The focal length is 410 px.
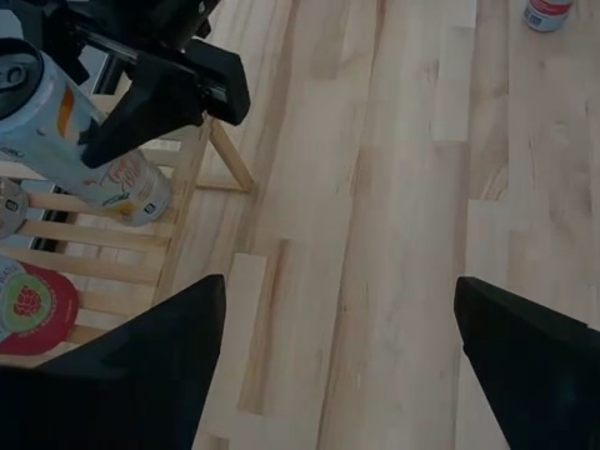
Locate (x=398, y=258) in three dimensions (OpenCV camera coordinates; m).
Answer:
(0.117, 0.040, 0.479)

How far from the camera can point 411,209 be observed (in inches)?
19.57

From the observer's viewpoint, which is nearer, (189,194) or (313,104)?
(189,194)

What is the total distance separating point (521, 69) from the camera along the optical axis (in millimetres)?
542

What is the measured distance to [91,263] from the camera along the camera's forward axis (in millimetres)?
340

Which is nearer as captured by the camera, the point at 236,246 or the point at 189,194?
the point at 189,194

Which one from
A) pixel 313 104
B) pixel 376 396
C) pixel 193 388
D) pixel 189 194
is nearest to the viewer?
pixel 193 388

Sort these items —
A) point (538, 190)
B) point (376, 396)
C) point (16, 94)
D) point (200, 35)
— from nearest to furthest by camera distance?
point (16, 94) < point (200, 35) < point (376, 396) < point (538, 190)

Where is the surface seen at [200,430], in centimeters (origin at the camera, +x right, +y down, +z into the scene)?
(-10.9, 22.6, 44.2)

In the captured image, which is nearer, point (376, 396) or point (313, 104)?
point (376, 396)

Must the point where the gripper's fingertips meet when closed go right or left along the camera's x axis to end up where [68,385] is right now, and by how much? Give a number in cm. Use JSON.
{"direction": "left", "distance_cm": 4.0}

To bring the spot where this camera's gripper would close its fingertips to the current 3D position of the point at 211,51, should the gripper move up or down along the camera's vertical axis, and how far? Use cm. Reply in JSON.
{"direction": "up", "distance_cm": 12.4}

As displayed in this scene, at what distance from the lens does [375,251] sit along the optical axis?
48.6 centimetres

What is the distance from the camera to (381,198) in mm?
508

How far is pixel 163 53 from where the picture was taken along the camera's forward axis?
26.7cm

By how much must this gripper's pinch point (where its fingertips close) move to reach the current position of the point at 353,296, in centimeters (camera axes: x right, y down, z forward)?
(4.9, 6.4, 36.2)

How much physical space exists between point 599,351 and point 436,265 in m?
0.421

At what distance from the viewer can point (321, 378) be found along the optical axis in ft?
1.459

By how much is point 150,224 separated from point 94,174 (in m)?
0.085

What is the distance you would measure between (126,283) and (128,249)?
0.028m

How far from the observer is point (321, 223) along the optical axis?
0.508 meters

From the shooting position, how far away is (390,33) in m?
0.595

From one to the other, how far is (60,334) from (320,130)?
15.18 inches

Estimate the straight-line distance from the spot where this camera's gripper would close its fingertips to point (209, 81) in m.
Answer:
0.197

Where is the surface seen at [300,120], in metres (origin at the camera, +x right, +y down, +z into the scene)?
(0.001, -0.145, 0.565)

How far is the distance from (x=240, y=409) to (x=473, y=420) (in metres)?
0.247

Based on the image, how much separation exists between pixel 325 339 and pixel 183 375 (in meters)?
0.397
